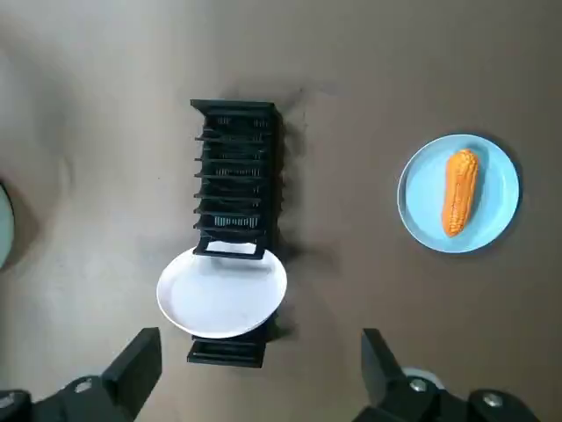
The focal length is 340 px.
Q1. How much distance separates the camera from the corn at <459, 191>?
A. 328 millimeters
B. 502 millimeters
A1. B.

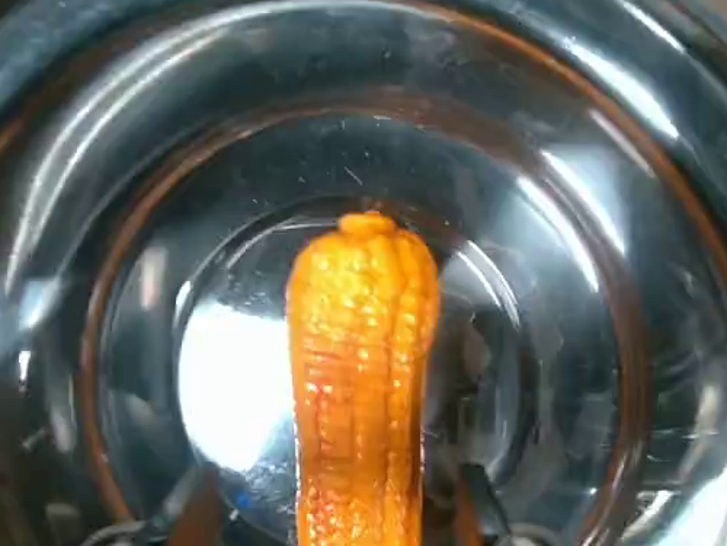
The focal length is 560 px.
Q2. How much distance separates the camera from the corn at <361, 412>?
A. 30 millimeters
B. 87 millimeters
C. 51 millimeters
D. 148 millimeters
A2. D.

